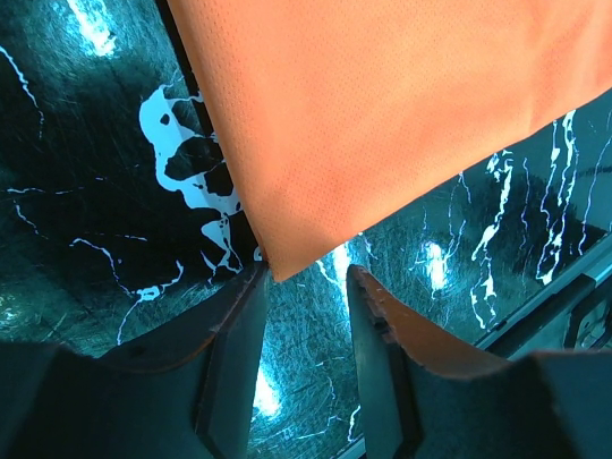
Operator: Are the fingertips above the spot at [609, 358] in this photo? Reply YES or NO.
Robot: YES.
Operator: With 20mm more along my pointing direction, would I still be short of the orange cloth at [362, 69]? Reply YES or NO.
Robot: YES.
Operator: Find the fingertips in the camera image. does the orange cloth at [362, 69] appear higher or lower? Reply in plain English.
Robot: The orange cloth at [362, 69] is higher in the camera image.
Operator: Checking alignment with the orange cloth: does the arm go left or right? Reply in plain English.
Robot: It's right for the orange cloth.
